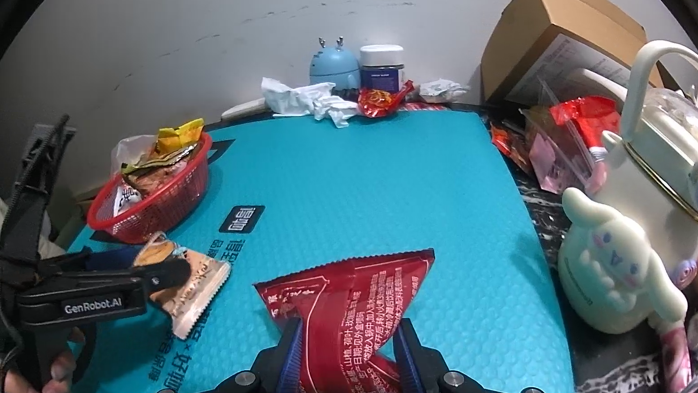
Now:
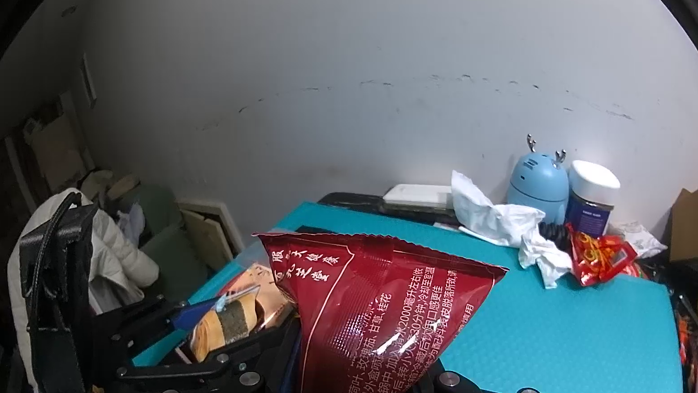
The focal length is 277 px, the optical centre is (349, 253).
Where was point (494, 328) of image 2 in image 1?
[289, 154]
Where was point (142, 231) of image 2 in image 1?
[50, 232]
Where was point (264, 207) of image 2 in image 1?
hidden
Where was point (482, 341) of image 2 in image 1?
[278, 163]
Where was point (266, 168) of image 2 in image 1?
[140, 130]
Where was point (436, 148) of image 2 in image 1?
[256, 70]
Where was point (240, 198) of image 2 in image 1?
hidden
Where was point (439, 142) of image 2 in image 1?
[258, 65]
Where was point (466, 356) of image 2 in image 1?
[266, 173]
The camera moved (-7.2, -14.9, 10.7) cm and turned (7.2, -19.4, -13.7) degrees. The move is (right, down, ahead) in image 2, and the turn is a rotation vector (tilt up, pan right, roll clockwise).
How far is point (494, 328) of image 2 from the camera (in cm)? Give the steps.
Match in image 1: (289, 154)
Lens distortion: too large to triangulate
Depth by eye: about 22.4 cm
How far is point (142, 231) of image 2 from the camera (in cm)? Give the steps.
Match in image 1: (50, 232)
Lens distortion: too large to triangulate
Depth by eye: about 87.1 cm
